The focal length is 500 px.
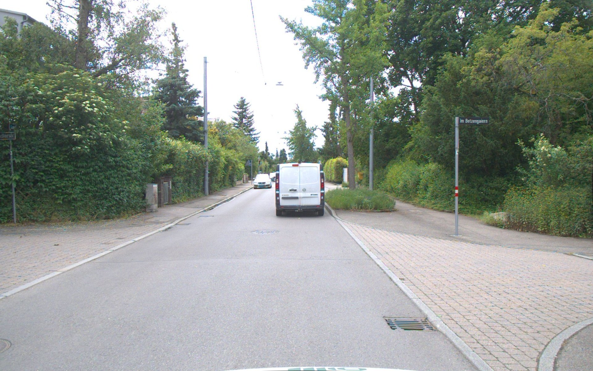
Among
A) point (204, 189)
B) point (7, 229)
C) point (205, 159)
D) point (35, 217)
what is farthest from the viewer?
point (204, 189)

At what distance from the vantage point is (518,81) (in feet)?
66.9

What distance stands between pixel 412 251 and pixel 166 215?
38.2ft

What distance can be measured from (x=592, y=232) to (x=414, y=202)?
10.5m

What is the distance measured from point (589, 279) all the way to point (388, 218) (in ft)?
29.9

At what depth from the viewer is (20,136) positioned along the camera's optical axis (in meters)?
14.6

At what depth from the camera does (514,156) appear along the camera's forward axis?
2050cm

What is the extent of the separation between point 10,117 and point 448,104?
1634 centimetres

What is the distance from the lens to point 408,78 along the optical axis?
36.9m

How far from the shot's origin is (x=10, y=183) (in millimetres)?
14368

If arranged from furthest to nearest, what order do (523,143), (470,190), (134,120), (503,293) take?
(470,190) > (134,120) > (523,143) > (503,293)

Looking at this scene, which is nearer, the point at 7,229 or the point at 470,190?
the point at 7,229

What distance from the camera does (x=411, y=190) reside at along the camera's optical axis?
84.5 feet

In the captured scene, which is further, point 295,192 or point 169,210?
point 169,210

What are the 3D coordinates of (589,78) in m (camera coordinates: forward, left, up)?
(20.32, -11.72, 4.02)

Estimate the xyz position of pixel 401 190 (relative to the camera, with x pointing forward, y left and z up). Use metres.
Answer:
(27.44, -5.51, -0.44)

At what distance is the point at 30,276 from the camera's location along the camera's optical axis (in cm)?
806

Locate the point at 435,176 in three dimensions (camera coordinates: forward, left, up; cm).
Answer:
(2375, -640, 26)

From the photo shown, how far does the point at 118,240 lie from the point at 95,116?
4703 millimetres

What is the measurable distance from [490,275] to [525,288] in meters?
0.98

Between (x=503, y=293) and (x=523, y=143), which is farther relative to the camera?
(x=523, y=143)

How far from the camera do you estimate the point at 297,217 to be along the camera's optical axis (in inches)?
713

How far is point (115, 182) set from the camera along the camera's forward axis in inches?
679
